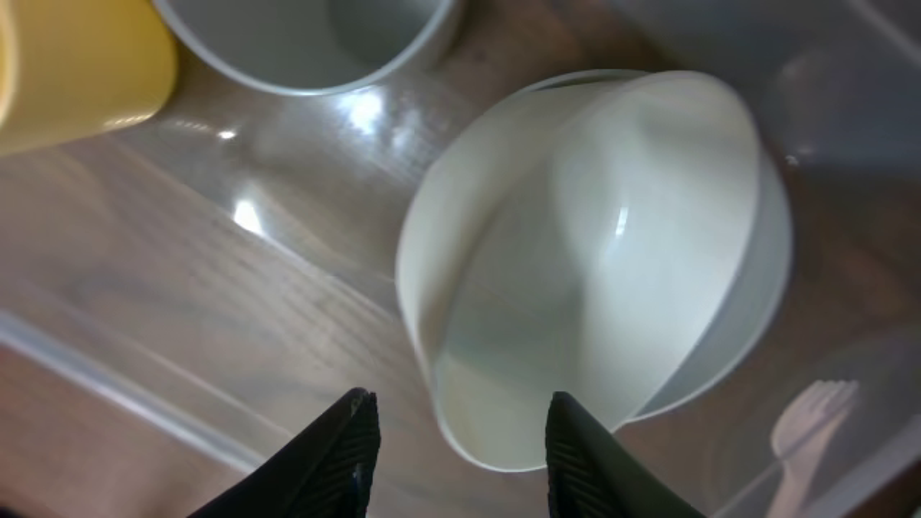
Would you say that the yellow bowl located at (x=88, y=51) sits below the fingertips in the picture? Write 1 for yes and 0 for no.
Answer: 0.
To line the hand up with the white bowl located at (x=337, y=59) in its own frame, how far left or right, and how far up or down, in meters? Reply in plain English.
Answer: To center the white bowl located at (x=337, y=59) on the tool axis, the gripper moves 0.049 meters to the left and 0.066 meters up.
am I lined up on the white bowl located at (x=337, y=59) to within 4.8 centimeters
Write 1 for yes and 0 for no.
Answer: 0
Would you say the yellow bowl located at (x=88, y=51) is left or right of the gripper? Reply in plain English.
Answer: In the photo, the yellow bowl located at (x=88, y=51) is found to the left of the gripper.
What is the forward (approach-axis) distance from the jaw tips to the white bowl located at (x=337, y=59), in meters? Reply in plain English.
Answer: The approach depth from the fingertips to the white bowl located at (x=337, y=59) is about 0.131 meters.
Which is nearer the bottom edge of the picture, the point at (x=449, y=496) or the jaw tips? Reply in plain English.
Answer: The point at (x=449, y=496) is nearer the bottom of the picture than the jaw tips.
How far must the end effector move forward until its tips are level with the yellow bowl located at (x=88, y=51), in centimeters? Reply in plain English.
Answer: The axial distance from the jaws to the yellow bowl located at (x=88, y=51) is 8.2 centimeters.
